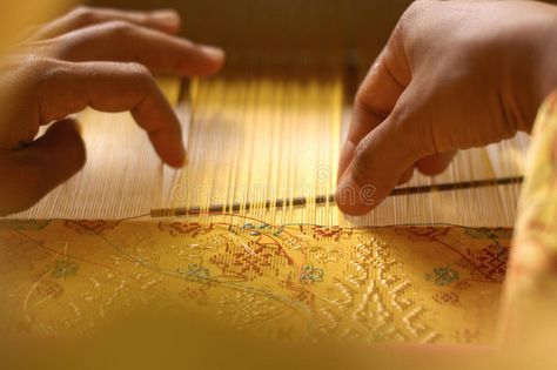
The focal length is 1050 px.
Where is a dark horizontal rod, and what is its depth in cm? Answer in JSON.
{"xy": [327, 197], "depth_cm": 45.7}
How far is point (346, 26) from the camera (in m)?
0.55
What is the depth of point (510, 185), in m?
0.47
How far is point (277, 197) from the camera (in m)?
0.46
